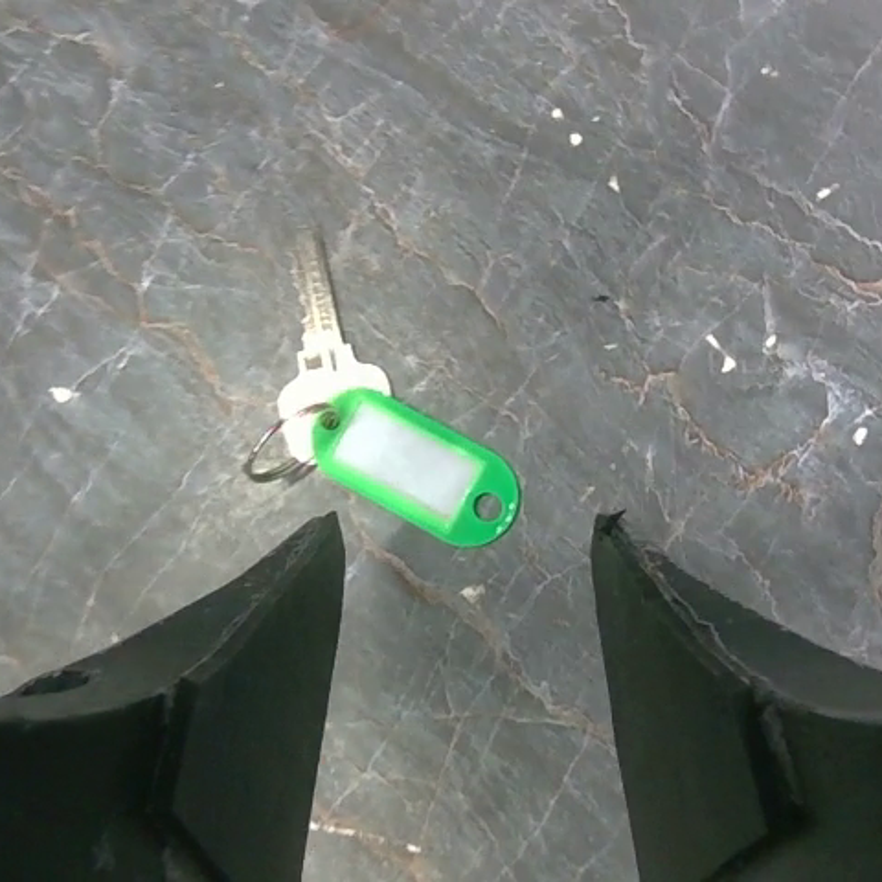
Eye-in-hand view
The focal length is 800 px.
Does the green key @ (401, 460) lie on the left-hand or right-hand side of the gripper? left
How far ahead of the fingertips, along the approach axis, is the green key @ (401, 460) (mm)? 25
